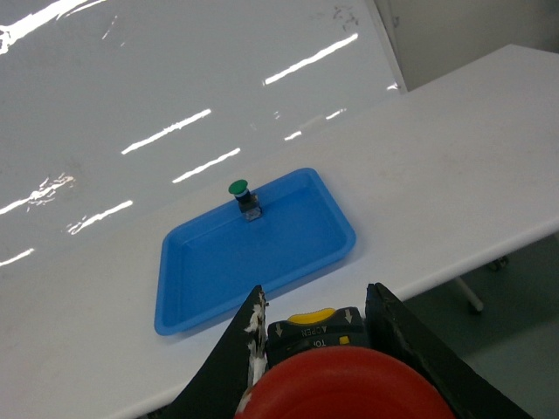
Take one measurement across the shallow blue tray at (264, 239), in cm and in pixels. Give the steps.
Real size ≈ 32.1 cm
Edge pixels: (158, 287), (338, 206)
Apparent size = √((338 − 158)² + (287 − 206)²) = 197 px
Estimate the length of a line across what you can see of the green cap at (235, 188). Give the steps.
Real size ≈ 3.7 cm
Edge pixels: (229, 192), (247, 182)
Apparent size = √((247 − 229)² + (192 − 182)²) = 21 px
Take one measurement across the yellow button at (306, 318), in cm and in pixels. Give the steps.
Real size ≈ 1.2 cm
Edge pixels: (289, 322), (333, 313)
Apparent size = √((333 − 289)² + (322 − 313)²) = 45 px
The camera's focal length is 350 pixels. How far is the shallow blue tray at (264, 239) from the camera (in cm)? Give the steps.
Depth = focal length × real size / apparent size = 350 × 32.1 / 197 = 57.0 cm
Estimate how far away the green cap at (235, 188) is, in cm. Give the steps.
Depth = focal length × real size / apparent size = 350 × 3.7 / 21 = 61.7 cm
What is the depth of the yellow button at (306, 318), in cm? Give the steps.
Depth = focal length × real size / apparent size = 350 × 1.2 / 45 = 9.3 cm
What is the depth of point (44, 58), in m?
0.746
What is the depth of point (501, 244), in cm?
44.5
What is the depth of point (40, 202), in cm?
83.8
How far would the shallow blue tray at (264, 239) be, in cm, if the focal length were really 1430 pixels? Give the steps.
Depth = focal length × real size / apparent size = 1430 × 32.1 / 197 = 233.0 cm
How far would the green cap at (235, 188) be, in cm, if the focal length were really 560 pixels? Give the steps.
Depth = focal length × real size / apparent size = 560 × 3.7 / 21 = 98.7 cm
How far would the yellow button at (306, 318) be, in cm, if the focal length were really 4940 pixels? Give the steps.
Depth = focal length × real size / apparent size = 4940 × 1.2 / 45 = 131.7 cm
